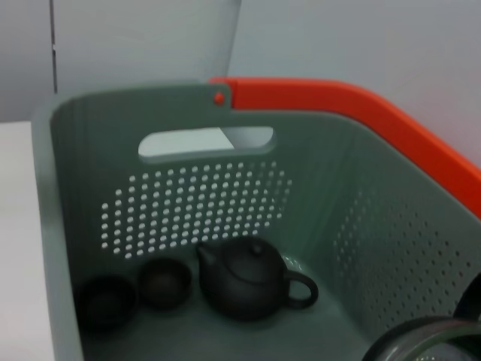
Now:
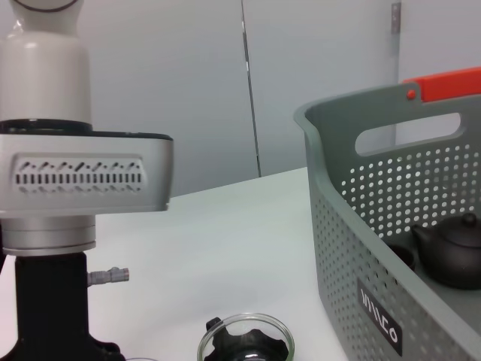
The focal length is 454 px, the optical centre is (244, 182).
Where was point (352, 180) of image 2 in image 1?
[131, 188]
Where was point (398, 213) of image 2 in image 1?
[186, 225]
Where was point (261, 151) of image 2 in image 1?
[61, 80]
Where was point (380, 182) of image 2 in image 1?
[168, 192]
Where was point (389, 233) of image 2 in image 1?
[173, 244]
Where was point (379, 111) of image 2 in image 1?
[175, 113]
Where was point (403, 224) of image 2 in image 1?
[191, 235]
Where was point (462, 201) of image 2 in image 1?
[258, 216]
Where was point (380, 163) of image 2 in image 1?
[170, 172]
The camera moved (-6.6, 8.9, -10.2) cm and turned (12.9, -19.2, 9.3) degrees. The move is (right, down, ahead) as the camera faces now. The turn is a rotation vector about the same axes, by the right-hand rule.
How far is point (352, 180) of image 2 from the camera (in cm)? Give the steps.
In image 1: (131, 188)
Lens distortion: small
With the camera's turn undone = (131, 188) rotated by (-12.9, 19.2, -9.3) degrees = (295, 297)
Parallax in y = 297 − 180 = 117 px
Pixels from centre = 297 − 182 = 115 px
Depth = (focal length × move down − pixels from centre × move ahead) / parallax = (454 × 8.9 − 115 × (-10.2)) / 117 = (4040.6 − (-1173)) / 117 = 5213.6 / 117 = 44.6 cm
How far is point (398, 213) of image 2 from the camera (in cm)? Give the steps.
In image 1: (186, 225)
Lens distortion: small
With the camera's turn undone = (186, 225) rotated by (-12.9, 19.2, -9.3) degrees = (358, 331)
Parallax in y = 331 − 213 = 118 px
Pixels from centre = 331 − 182 = 149 px
Depth = (focal length × move down − pixels from centre × move ahead) / parallax = (454 × 8.9 − 149 × (-10.2)) / 118 = (4040.6 − (-1519.8)) / 118 = 5560.4 / 118 = 47.1 cm
